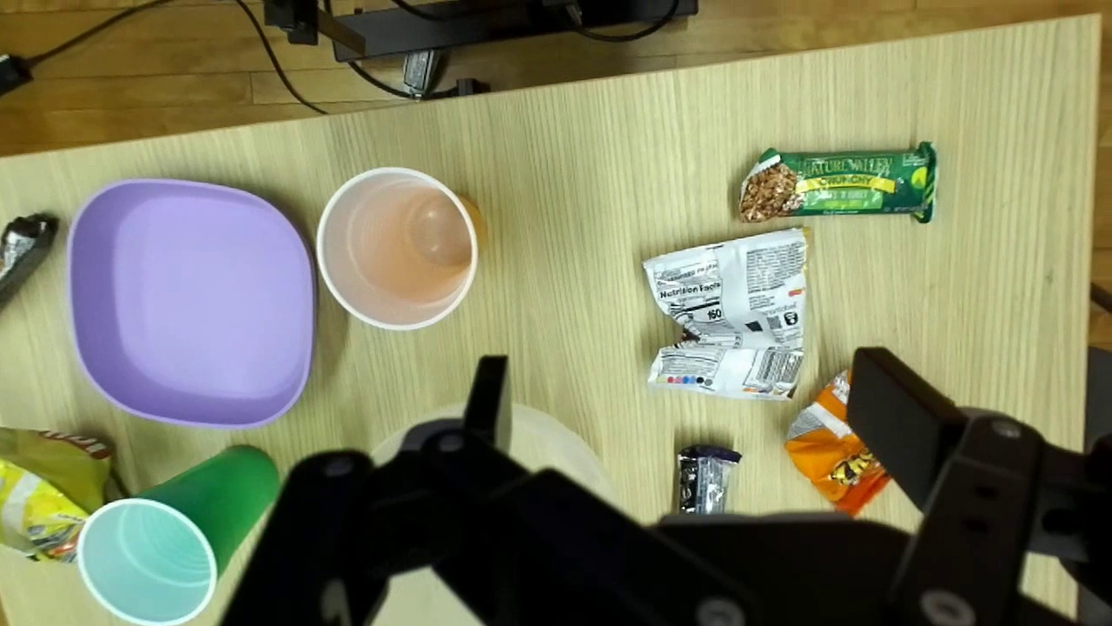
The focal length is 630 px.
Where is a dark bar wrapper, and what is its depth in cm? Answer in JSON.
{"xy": [708, 478], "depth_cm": 48.1}
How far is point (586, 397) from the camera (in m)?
0.494
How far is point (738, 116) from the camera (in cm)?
44.4
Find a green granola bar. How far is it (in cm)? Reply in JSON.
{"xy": [843, 184], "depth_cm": 42.6}
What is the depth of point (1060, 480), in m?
0.108
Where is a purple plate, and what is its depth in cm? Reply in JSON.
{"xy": [192, 299], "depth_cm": 49.3}
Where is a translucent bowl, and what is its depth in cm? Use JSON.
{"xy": [557, 444], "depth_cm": 46.5}
